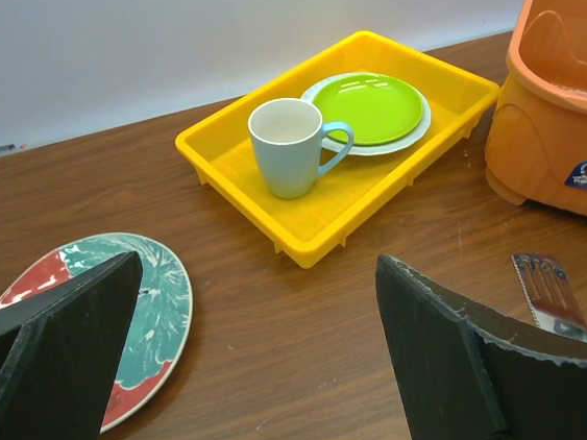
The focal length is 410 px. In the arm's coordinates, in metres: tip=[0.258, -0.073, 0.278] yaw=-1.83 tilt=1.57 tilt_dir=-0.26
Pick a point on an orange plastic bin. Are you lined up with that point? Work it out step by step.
Orange plastic bin: pixel (546, 141)
Where the gripper would land if lowered vertically: (297, 432)
Error right in the picture: about 0.259 m
Error up in the picture: about 0.220 m
Picture right, in the arm's axes = (cos(yaw), sin(yaw)) = (cos(-1.83), sin(-1.83)) = (-0.256, -0.967)
Picture up, in the arm's axes = (-sin(yaw), cos(yaw)) = (0.967, -0.256)
Move = error right * picture right + error up * picture up = 0.259 * (-0.256, -0.967) + 0.220 * (0.967, -0.256) = (0.146, -0.307) m
Goal = tip + move = (0.258, -0.073) + (0.146, -0.307) = (0.404, -0.380) m
Distance to move = sqrt(0.146^2 + (-0.307)^2) = 0.340 m
Lined up (within 0.02 m)? 0.340 >= 0.02, so no
